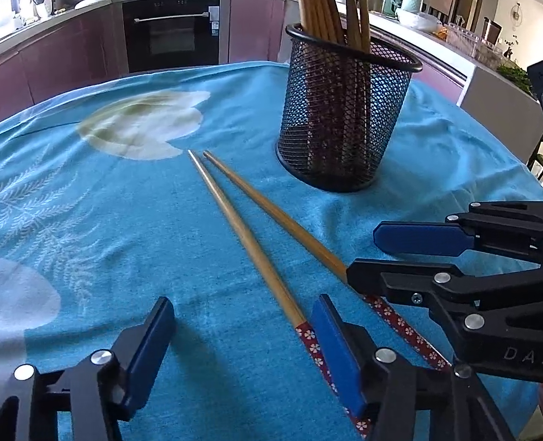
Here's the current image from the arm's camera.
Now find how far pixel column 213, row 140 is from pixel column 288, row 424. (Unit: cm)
Close to 19.7 cm.

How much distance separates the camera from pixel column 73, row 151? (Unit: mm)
Estimated at 187 mm.

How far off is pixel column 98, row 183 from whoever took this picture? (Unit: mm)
Around 168 mm.

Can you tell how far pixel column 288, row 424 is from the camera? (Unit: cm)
It's roughly 9.4 cm from the lens.

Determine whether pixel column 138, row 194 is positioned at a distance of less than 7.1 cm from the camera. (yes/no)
no

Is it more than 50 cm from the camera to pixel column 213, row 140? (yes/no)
no

